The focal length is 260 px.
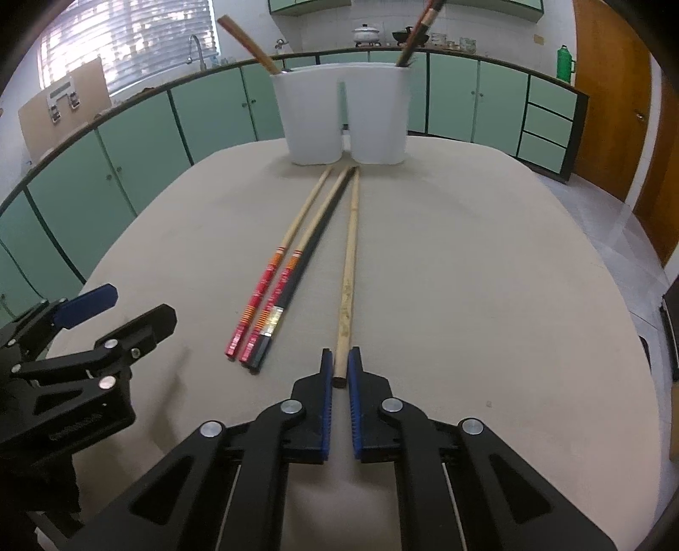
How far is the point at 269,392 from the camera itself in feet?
0.41

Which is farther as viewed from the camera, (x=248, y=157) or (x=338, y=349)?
(x=248, y=157)

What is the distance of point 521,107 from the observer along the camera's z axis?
1.13 meters

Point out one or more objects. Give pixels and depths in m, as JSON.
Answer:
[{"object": "black chopstick", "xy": [314, 237], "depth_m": 0.198}, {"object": "plain wooden chopstick", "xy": [348, 263], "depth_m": 0.175}, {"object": "white two-compartment holder", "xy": [376, 116], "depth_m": 0.233}]

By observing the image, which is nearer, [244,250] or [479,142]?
[244,250]

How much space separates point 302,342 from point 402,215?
0.14 meters

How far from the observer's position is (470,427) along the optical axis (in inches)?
2.52

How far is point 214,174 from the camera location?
329mm

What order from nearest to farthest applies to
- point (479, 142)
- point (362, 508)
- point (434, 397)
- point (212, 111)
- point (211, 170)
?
point (362, 508)
point (434, 397)
point (211, 170)
point (212, 111)
point (479, 142)

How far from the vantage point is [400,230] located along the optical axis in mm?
199

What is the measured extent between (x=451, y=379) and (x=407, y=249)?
0.326 feet

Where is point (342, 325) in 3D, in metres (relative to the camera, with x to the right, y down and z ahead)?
(0.002, 0.021, 0.144)

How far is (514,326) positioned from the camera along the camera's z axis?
0.436 ft

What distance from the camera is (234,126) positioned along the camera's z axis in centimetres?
129.7

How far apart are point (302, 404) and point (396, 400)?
0.03 metres

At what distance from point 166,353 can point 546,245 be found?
1.026 feet

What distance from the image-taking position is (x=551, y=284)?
0.15m

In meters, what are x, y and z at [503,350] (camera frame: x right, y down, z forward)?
(0.093, 0.035, 0.125)
